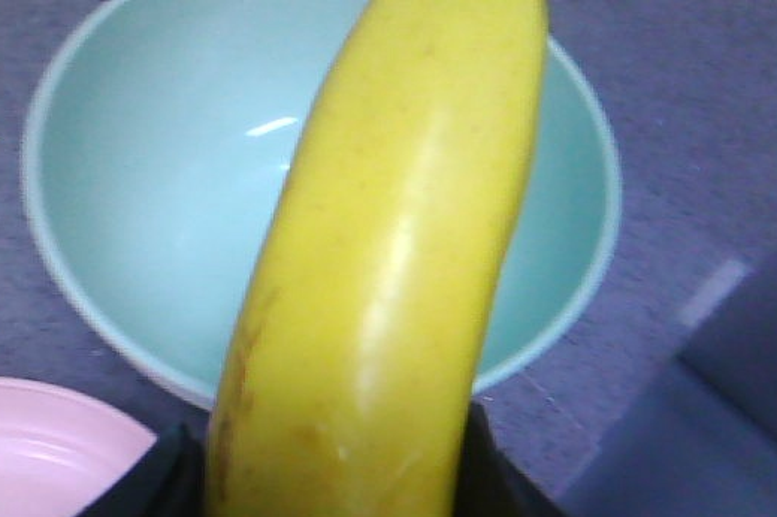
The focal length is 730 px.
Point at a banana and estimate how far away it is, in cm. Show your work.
Pixel: (336, 422)
Edge pixels: (234, 335), (473, 376)
Span in the image = sqrt((473 - 234)**2 + (376 - 335)**2) = 242 px
True span ~ 3.5 cm
Distance from the camera = focal length * true span / span in the image = 730 * 3.5 / 242 = 10.6 cm
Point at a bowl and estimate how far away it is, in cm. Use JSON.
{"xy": [168, 112], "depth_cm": 30.3}
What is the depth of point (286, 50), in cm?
31.7
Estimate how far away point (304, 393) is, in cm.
9.8
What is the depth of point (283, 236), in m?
0.10
